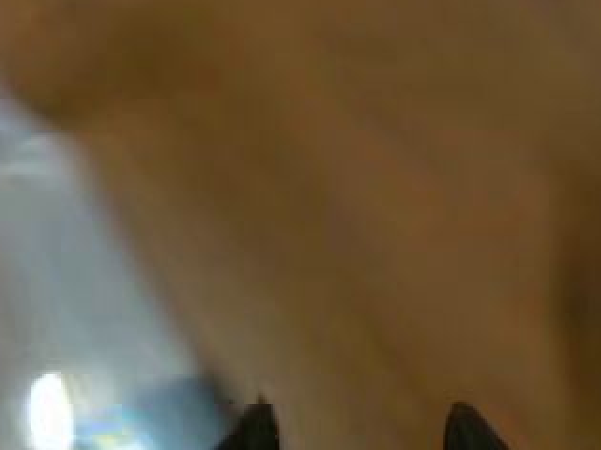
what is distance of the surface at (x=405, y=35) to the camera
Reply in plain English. Seen from the camera, the surface at (x=405, y=35) lies at a depth of 25.2 cm.
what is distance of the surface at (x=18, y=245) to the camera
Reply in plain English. Seen from the camera, the surface at (x=18, y=245) lies at a depth of 25.8 cm.
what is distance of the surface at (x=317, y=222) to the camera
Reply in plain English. Seen from the camera, the surface at (x=317, y=222) lies at a depth of 24.3 cm.
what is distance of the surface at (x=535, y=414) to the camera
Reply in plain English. Seen from the camera, the surface at (x=535, y=414) lies at a depth of 21.9 cm.
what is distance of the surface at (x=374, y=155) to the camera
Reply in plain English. Seen from the camera, the surface at (x=374, y=155) lies at a depth of 24.5 cm.
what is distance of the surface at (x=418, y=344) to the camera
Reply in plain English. Seen from the camera, the surface at (x=418, y=344) lies at a depth of 22.9 cm.
